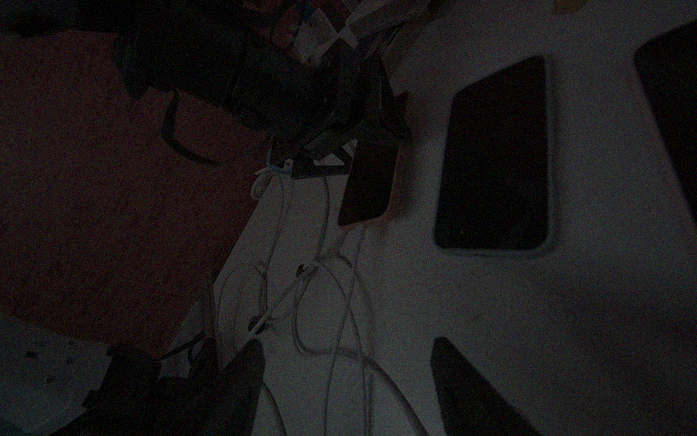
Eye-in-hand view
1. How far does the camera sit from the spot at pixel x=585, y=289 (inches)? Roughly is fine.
5
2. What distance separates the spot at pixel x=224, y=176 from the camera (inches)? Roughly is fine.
23
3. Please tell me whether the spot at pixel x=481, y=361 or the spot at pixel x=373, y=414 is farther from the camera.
spot at pixel x=373, y=414
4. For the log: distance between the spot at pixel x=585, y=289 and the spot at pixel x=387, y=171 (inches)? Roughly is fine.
6
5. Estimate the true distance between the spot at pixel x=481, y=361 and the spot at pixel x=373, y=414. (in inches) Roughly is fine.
3
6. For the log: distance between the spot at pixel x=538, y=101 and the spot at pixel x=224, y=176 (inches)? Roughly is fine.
23
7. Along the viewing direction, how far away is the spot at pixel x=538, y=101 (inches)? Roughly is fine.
7
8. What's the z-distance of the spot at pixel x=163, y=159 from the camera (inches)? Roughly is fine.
20
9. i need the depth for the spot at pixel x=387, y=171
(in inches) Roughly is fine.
9
